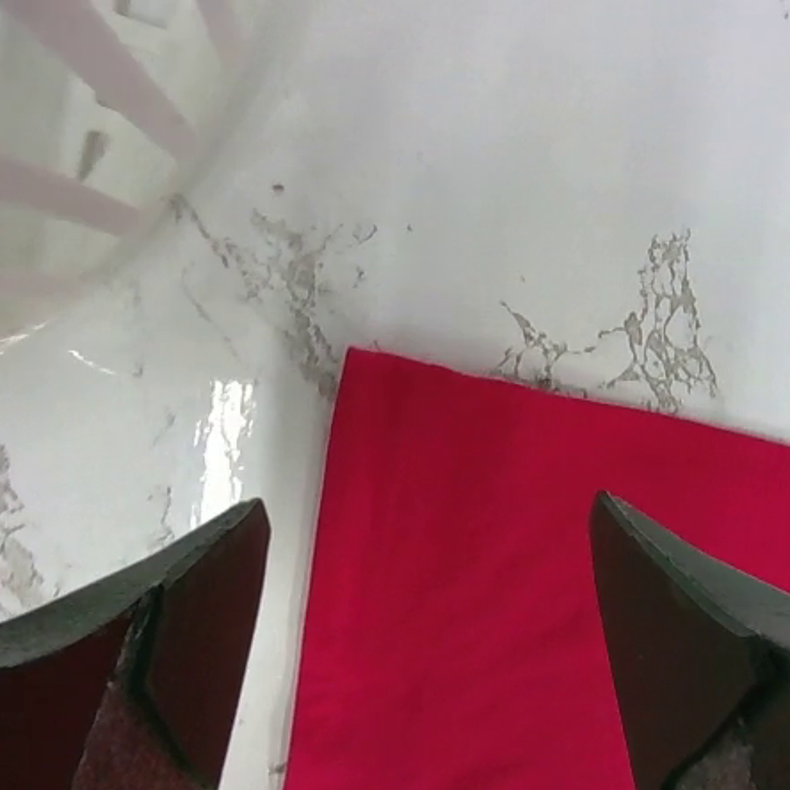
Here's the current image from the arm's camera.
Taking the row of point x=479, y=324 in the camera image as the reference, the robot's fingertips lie below it.
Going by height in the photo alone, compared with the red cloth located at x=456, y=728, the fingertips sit higher.
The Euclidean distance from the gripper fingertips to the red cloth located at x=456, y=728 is 0.10 m.
